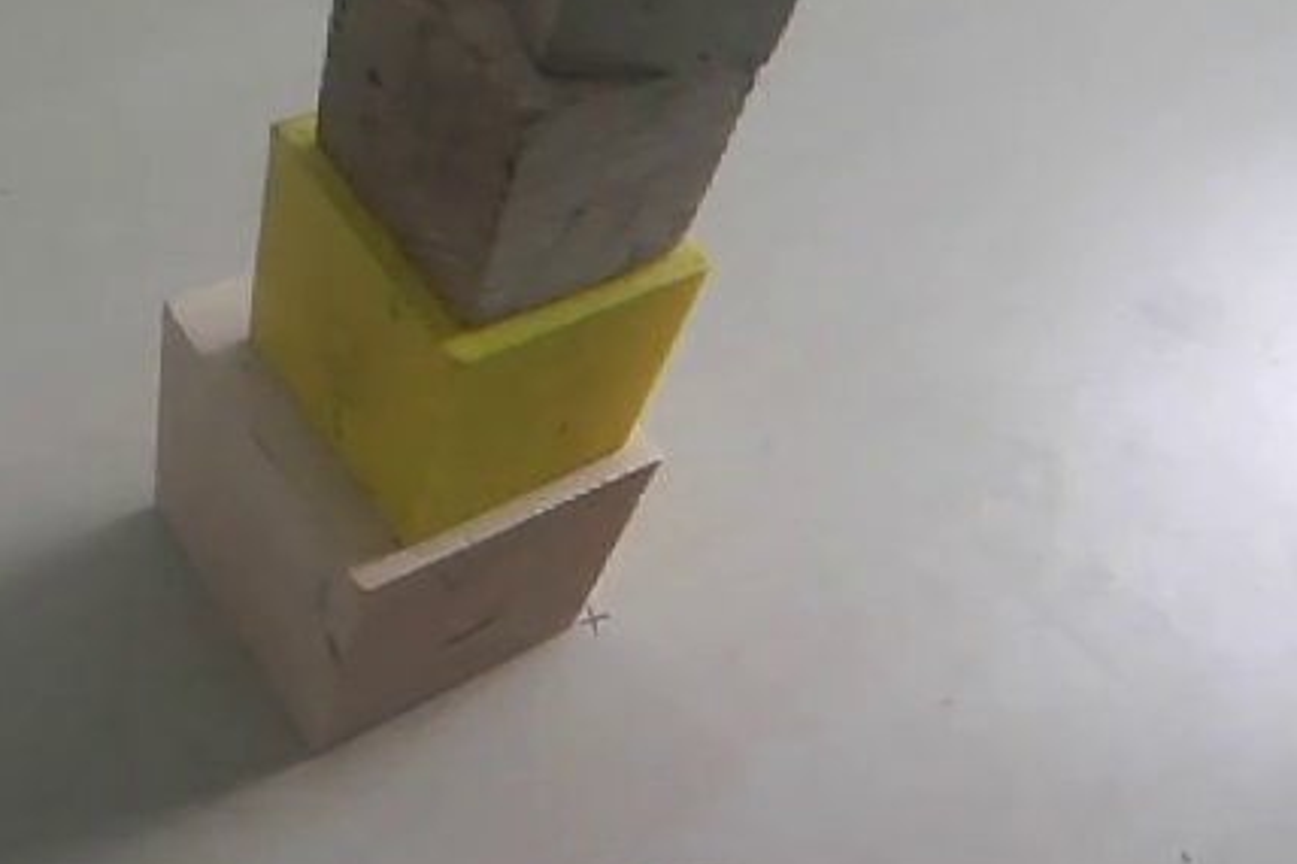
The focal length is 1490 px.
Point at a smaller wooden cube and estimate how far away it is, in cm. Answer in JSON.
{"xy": [359, 626], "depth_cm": 30.6}
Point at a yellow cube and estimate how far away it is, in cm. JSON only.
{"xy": [453, 419], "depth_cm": 26.8}
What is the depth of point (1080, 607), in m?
0.457
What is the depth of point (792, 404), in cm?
46.5
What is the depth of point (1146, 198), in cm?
57.2
